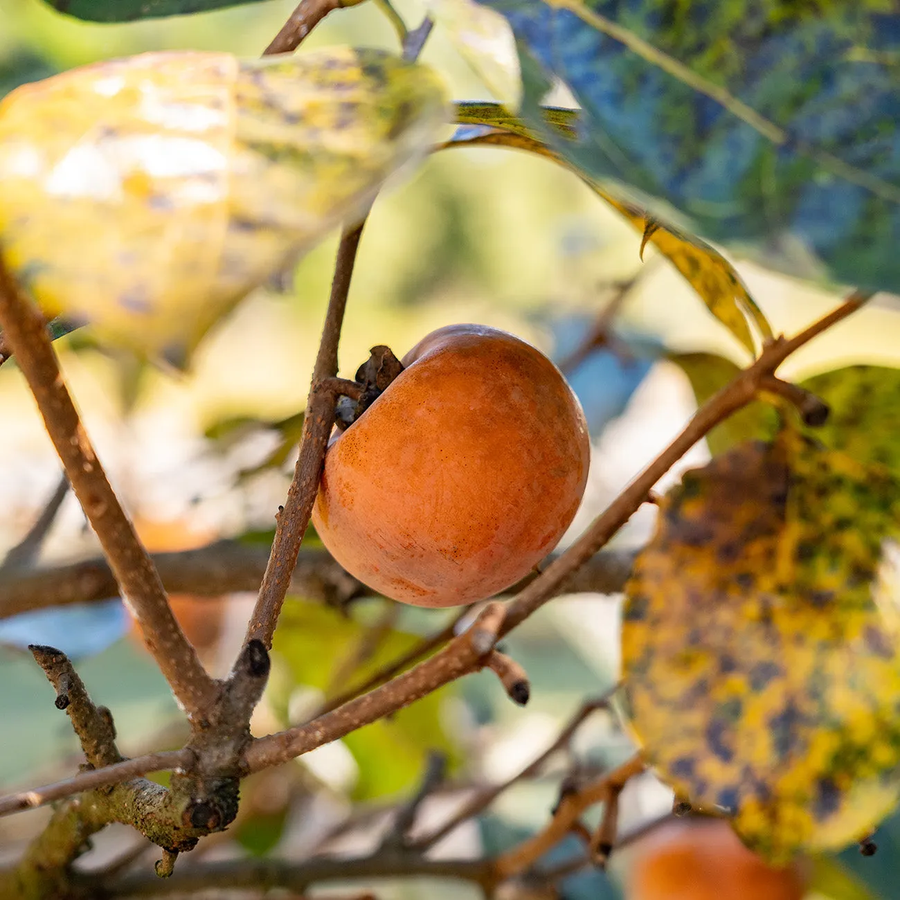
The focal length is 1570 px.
1. Let me know the depth of the persimmon calyx.
a. 16.6 cm b. 32.4 cm
b
2. Would the ripe persimmon at <455, 471> make it through a 3 cm-wide passage?
a. Yes b. No
b
3. What's the span of the thick brown branch at <542, 582> along its longest direction?
a. 15.1 cm b. 30.3 cm c. 21.4 cm d. 10.6 cm
a
4. The ripe persimmon at <455, 471> is how far from the camera?
a. 30.0 cm b. 63.9 cm c. 136.2 cm
a
5. Find the depth of the spotted diseased leaf at <651, 230>.
a. 30.5 cm b. 63.1 cm c. 14.7 cm d. 130.6 cm
a
